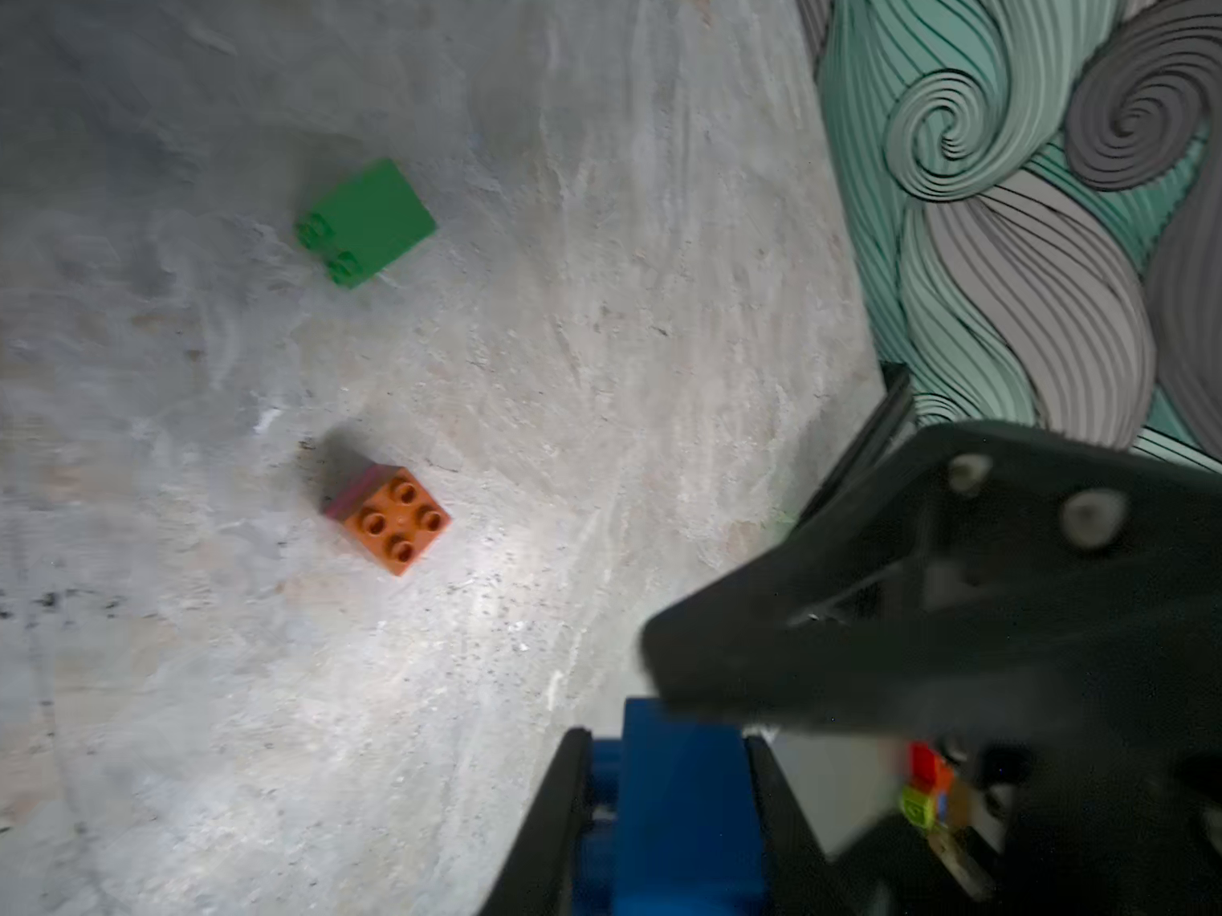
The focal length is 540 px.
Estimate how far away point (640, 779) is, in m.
0.080
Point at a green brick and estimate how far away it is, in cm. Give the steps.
Position in the image: (368, 221)
Edge pixels: (321, 256), (412, 189)
Size in pixels = sqrt((412 - 321)**2 + (256 - 189)**2) = 113 px
Real size ~ 4.7 cm
Distance = focal length * real size / size in pixels = 540 * 4.7 / 113 = 22.5 cm
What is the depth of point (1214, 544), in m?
0.065
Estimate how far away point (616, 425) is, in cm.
36.1
